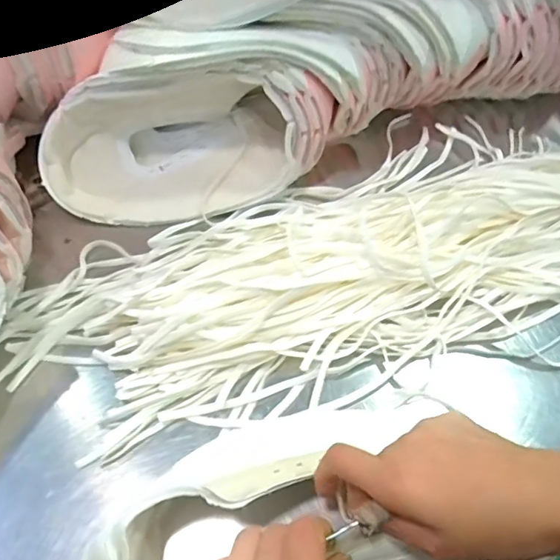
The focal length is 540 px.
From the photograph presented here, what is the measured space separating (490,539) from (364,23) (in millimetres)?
411

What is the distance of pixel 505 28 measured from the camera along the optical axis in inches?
20.44

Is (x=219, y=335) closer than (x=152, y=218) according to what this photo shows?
Yes

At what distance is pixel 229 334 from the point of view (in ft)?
1.350

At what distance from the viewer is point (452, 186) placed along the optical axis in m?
0.477

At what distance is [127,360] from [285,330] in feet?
0.408

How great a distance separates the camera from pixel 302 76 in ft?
1.485

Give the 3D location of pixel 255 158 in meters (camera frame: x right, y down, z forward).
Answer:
(-0.023, -0.116, 0.521)

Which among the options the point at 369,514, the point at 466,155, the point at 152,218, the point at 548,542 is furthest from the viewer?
the point at 466,155

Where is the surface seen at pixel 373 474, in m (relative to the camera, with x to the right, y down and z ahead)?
(0.050, 0.104, 0.283)

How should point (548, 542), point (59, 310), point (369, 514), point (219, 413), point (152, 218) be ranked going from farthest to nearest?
point (152, 218), point (59, 310), point (219, 413), point (369, 514), point (548, 542)

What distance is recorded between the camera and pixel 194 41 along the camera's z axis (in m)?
0.446

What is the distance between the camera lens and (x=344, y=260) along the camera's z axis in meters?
0.431

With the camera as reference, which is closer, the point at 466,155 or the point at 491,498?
the point at 491,498

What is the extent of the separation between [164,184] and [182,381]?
0.200 meters

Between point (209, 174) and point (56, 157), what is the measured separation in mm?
139

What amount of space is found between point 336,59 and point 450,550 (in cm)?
39.4

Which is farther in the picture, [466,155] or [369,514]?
[466,155]

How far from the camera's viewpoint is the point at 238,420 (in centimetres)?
39.9

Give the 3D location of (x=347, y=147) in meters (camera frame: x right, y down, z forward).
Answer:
(0.074, -0.143, 0.585)

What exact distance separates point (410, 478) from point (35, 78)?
43.6 cm

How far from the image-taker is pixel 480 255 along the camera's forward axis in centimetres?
44.4

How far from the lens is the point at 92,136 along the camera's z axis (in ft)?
1.692
